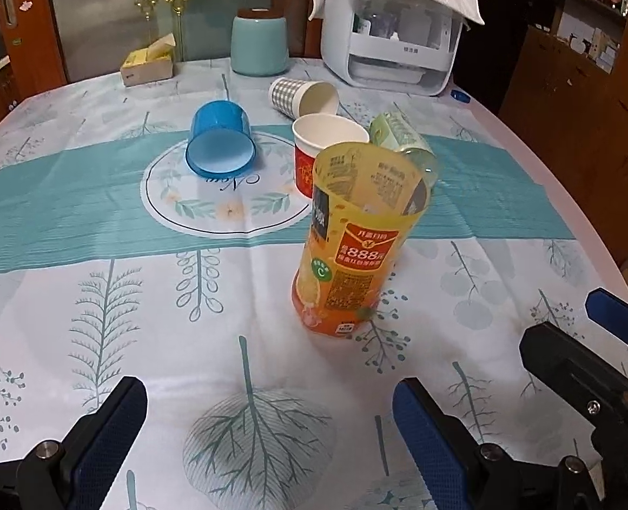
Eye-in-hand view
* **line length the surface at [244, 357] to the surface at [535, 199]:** 48.2 centimetres
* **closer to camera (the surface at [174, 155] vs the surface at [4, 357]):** the surface at [4, 357]
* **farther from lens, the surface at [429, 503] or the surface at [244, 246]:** the surface at [244, 246]
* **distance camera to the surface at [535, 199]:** 43.5 centimetres
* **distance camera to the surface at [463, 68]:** 169.6 centimetres
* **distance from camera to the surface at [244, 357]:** 21.6 centimetres
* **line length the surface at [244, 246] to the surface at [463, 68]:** 209.4 centimetres
